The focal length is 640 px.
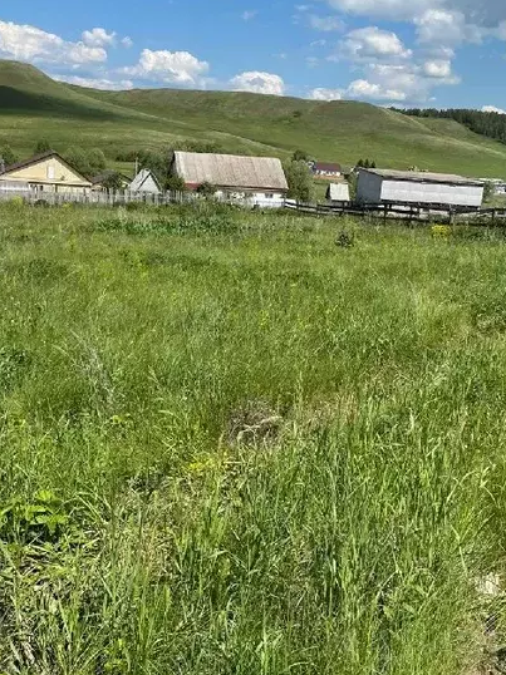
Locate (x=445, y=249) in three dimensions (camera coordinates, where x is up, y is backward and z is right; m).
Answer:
(2.43, -17.34, 5.23)

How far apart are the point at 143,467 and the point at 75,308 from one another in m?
3.81

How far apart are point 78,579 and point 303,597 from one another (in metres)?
0.88

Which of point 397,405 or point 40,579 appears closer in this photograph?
point 40,579

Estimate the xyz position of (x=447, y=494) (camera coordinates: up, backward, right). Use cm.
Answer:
(-76, -317, 95)

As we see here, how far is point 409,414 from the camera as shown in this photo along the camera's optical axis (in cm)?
415

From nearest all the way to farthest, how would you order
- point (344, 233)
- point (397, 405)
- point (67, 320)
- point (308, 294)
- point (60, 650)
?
point (60, 650) < point (397, 405) < point (67, 320) < point (308, 294) < point (344, 233)

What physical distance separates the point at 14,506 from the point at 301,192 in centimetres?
7399

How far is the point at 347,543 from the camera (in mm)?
2565

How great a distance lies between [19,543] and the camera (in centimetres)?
268

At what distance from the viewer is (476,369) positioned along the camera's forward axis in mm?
5303

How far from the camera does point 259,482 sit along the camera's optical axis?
304 centimetres

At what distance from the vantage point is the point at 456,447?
362 centimetres

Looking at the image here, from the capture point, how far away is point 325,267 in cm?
1189

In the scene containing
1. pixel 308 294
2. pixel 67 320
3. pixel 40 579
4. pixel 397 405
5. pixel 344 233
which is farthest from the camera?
pixel 344 233

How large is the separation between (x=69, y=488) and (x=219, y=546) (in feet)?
2.85

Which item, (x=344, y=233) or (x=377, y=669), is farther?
(x=344, y=233)

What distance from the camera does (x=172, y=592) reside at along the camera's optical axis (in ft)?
8.16

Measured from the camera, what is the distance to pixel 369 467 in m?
3.27

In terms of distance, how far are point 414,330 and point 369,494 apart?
429 centimetres

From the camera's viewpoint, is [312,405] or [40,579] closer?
[40,579]

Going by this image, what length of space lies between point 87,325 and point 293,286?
3.84m

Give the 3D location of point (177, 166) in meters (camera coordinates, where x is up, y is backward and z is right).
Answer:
(17.63, -64.45, -7.74)
